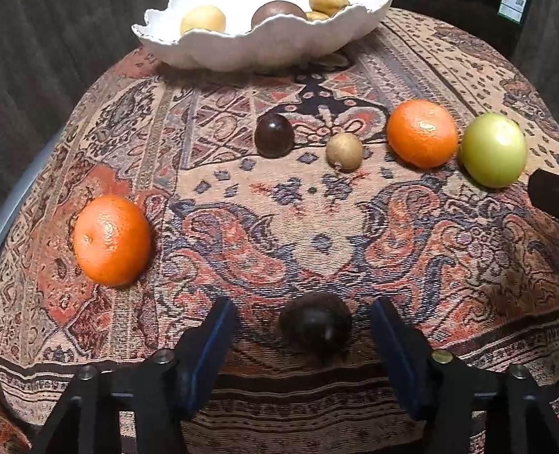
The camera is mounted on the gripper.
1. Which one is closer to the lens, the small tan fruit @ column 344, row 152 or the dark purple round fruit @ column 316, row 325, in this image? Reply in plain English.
It's the dark purple round fruit.
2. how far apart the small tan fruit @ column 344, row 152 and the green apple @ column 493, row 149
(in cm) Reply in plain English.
I'd say 9.2 centimetres.
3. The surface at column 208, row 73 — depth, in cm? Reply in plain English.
I'd say 25.0 centimetres.
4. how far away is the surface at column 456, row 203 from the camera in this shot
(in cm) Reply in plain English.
14.4 centimetres from the camera.
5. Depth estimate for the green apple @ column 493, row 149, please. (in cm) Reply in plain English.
Estimated at 12.5 centimetres.
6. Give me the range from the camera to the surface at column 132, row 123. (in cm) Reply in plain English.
Close to 22.1 centimetres.
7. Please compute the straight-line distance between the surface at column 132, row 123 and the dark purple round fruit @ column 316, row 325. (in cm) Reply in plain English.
Close to 23.2 centimetres.
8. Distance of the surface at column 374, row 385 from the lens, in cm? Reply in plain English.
Depth: 10.1 centimetres.
